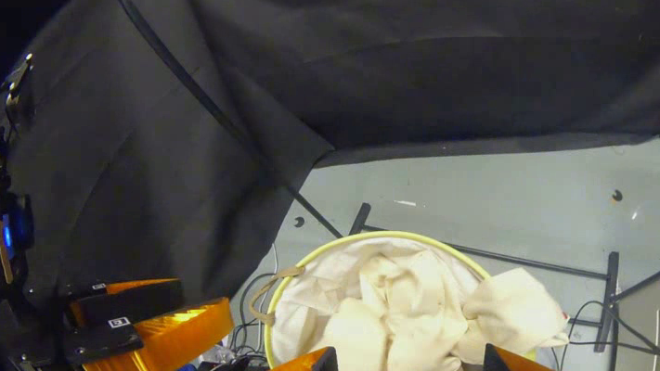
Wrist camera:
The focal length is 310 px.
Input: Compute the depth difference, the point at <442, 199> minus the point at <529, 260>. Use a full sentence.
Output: The front-to-back separation from the point at <529, 260> back to the point at <442, 199> is 247 millimeters.
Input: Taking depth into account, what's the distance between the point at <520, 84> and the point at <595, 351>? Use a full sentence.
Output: A straight line from the point at <520, 84> to the point at <595, 351> would be 883 millimeters long.
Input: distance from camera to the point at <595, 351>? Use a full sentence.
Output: The camera's distance to the point at <595, 351> comes out to 385 millimeters.
